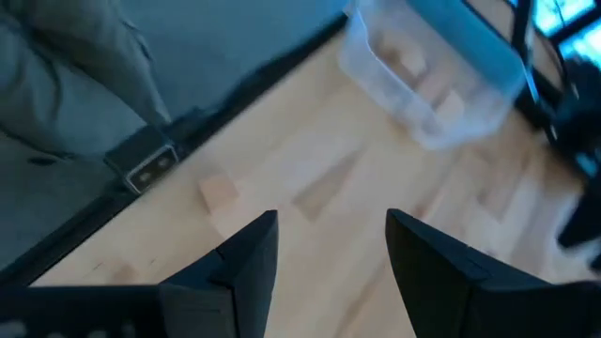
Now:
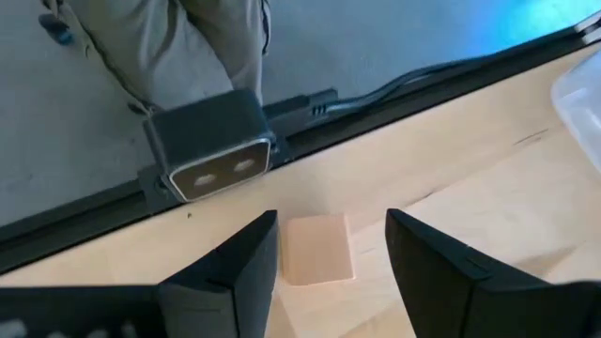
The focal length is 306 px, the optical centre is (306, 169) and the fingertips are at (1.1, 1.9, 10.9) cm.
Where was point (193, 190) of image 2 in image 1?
[141, 184]
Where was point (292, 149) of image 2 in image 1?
[189, 145]
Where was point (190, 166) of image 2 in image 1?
[136, 171]
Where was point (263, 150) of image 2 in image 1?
[170, 152]
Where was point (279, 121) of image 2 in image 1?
[173, 133]
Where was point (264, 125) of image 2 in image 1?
[165, 138]
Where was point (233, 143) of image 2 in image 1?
[153, 153]
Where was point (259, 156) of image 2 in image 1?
[169, 155]
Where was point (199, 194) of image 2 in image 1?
[145, 186]
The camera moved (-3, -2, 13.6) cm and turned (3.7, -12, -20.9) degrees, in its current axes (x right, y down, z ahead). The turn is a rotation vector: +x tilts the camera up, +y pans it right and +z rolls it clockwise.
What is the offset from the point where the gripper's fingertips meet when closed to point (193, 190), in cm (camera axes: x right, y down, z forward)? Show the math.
Same point in image 1: (141, 184)
Lens distortion: small
Without the rotation = (141, 184) rotated by (-3.7, 12, 20.9) degrees = (217, 157)
Parallax in y = 157 - 190 = -33 px
Pixels from centre = 157 - 169 = -12 px
Depth = (focal length · move down - pixels from centre · move ahead) / parallax = (306 · (-2) - (-12) · 13.6) / (-33) = (-612 - (-163.2)) / (-33) = -448.8 / (-33) = 13.6 cm
Right of the camera = (x - centre x) · depth / focal length = (193 - 306) · 13.6 / 306 = -5.0 cm
Down from the camera = (y - centre y) · depth / focal length = (190 - 169) · 13.6 / 306 = 0.9 cm
From the fingertips = (right, down, depth) - fingertips = (-5.0, 0.9, 13.6) - (1.1, 1.9, 10.9) = (-6.1, -1.0, 2.7) cm
Would the fingertips close on that exact spot? no
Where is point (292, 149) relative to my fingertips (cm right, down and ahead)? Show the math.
Same point in image 1: (189, 145)
Lens distortion: small, but the point shifts too little to triangulate reliably
Estimated depth ≈ 18.0 cm
Right of the camera = (x - centre x) · depth / focal length = (292 - 306) · 18.0 / 306 = -0.8 cm
Down from the camera = (y - centre y) · depth / focal length = (149 - 169) · 18.0 / 306 = -1.2 cm
From the fingertips = (right, down, depth) - fingertips = (-0.8, -1.2, 18.0) - (1.1, 1.9, 10.9) = (-1.9, -3.1, 7.1) cm
Would the fingertips close on that exact spot? no
